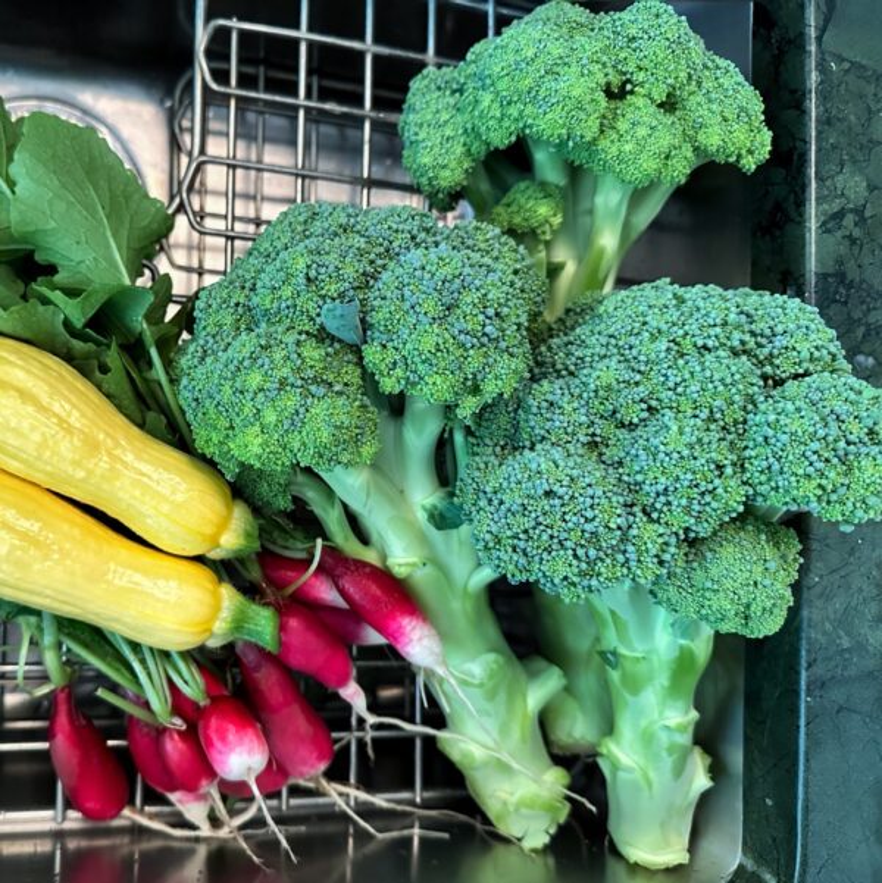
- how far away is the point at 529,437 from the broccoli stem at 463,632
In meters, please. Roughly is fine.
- 0.09 metres
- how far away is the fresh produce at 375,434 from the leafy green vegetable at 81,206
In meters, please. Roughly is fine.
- 0.14 metres
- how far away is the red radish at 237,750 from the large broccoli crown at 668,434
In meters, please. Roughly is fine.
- 0.19 metres
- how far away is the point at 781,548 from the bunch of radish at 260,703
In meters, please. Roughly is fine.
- 0.20 metres
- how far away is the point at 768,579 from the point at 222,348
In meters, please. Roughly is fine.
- 0.20 metres
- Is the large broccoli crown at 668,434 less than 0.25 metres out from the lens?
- No
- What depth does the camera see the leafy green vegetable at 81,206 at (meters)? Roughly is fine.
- 0.52 metres
